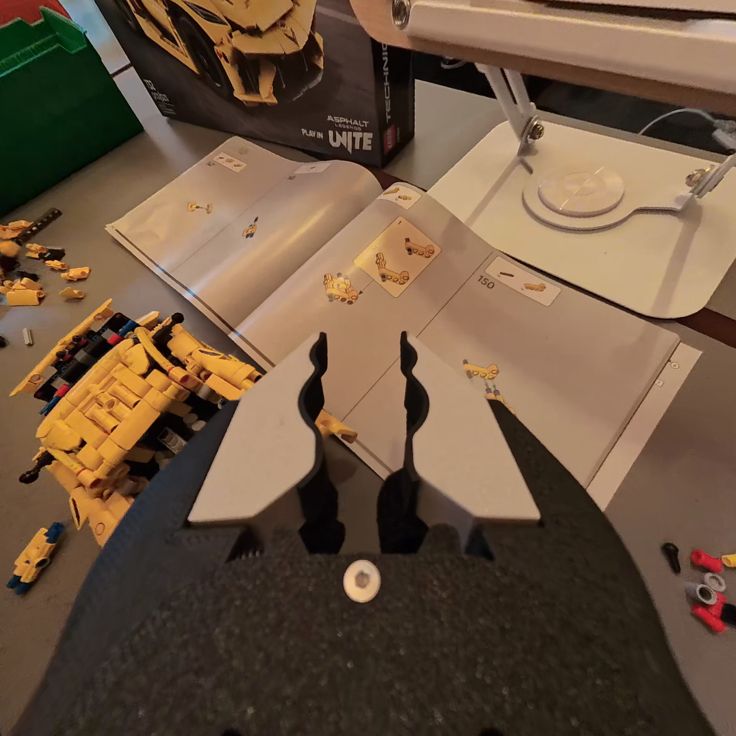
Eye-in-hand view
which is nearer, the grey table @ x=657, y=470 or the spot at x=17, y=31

The grey table @ x=657, y=470.

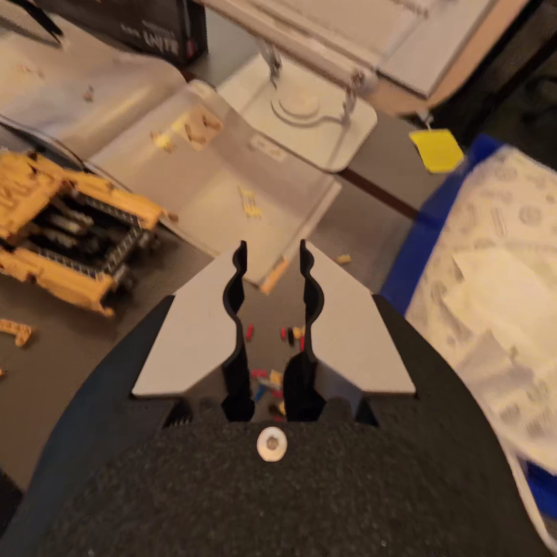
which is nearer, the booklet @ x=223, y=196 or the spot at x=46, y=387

The spot at x=46, y=387.

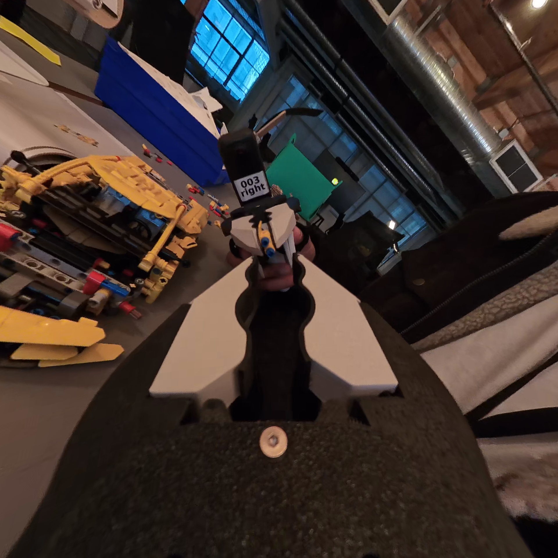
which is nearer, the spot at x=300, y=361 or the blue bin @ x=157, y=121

The spot at x=300, y=361.

